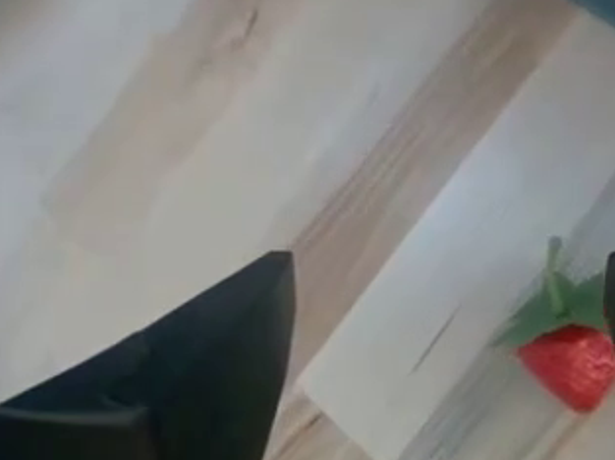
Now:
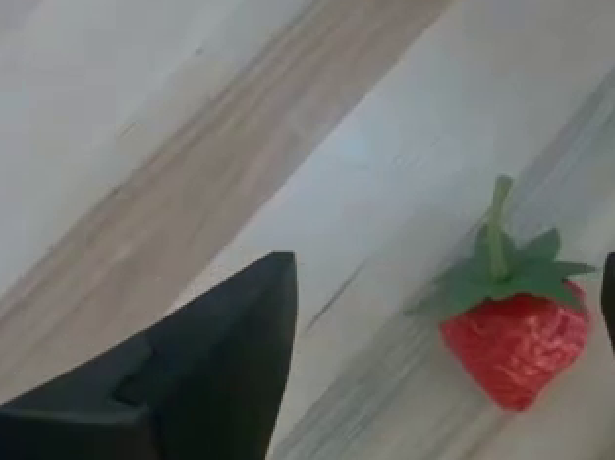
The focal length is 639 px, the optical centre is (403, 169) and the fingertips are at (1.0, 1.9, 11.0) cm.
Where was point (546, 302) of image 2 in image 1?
[593, 330]
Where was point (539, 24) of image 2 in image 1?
[580, 109]
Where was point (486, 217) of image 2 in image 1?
[546, 266]
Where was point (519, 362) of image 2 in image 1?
[577, 375]
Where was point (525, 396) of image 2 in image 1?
[586, 400]
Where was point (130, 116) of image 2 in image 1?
[281, 206]
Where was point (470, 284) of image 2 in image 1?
[538, 318]
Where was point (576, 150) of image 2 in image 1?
out of view
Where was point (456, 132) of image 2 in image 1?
[524, 199]
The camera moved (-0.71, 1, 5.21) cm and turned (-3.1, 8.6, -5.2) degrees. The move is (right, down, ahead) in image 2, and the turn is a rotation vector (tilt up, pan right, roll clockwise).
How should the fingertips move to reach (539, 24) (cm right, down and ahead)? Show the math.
Match in image 1: (580, 109)
Lens distortion: small
With the camera's turn undone = (580, 109) rotated by (3.1, -8.6, 5.2) degrees = (487, 88)
Shift in y = 88 - 24 = 64 px
Pixels from centre = 88 - 169 = -81 px
Depth = (focal length * move down - pixels from centre * move ahead) / shift = (639 * 1 - (-81) * 5.21) / 64 = (639 - (-422.01)) / 64 = 1061.01 / 64 = 16.6 cm
Right of the camera = (x - centre x) * depth / focal length = (539 - 403) * 16.6 / 639 = 3.5 cm
Down from the camera = (y - centre y) * depth / focal length = (24 - 169) * 16.6 / 639 = -3.8 cm
From the fingertips = (right, down, depth) - fingertips = (3.5, -3.8, 16.6) - (1.0, 1.9, 11.0) = (2.5, -5.7, 5.6) cm
If I closed now, would that point be between the fingertips? no
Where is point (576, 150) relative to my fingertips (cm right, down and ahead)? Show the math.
Match in image 1: out of view, so can't triangulate
Estimated depth: about 16.0 cm
Right of the camera = (x - centre x) * depth / focal length = (576 - 403) * 16.0 / 639 = 4.3 cm
Down from the camera = (y - centre y) * depth / focal length = (150 - 169) * 16.0 / 639 = -0.5 cm
From the fingertips = (right, down, depth) - fingertips = (4.3, -0.5, 16.0) - (1.0, 1.9, 11.0) = (3.3, -2.4, 5.0) cm
If I closed now, would that point be between the fingertips? no
